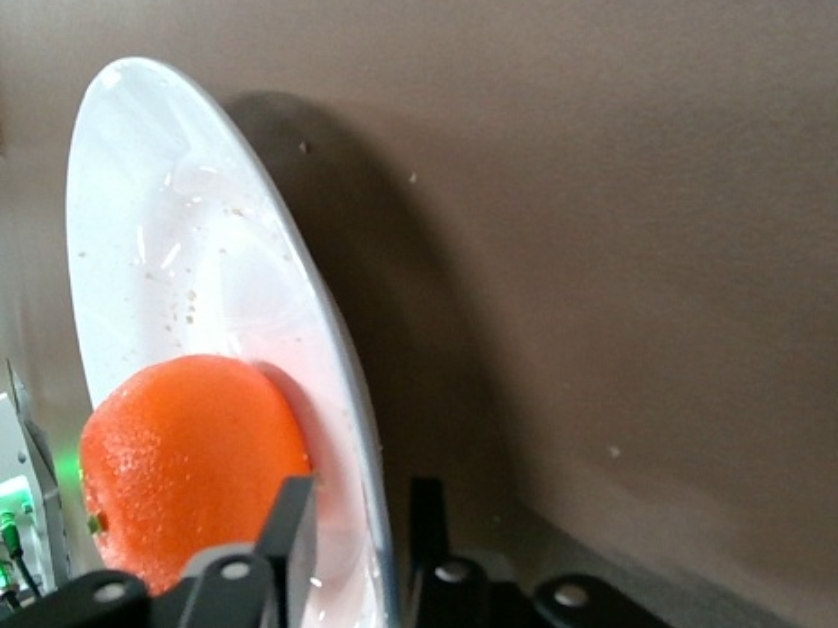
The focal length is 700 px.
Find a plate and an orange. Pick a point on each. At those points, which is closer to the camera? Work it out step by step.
Plate: at (190, 260), depth ≈ 24.8 cm
Orange: at (190, 450), depth ≈ 18.2 cm
Comparison: 18.2 < 24.8
Answer: orange
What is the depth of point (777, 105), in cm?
9.6
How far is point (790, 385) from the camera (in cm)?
10.2
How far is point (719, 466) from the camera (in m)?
0.113
